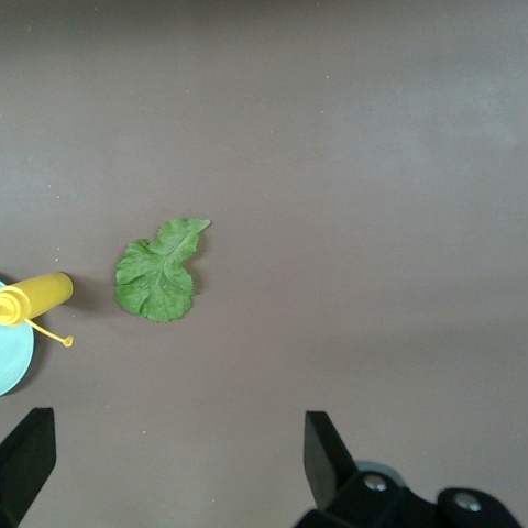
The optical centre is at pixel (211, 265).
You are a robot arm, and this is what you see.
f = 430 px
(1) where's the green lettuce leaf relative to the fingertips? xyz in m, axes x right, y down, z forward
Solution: (-0.069, -0.035, 0.435)
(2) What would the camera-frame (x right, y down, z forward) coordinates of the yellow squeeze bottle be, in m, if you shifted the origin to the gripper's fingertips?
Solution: (-0.202, -0.019, 0.314)
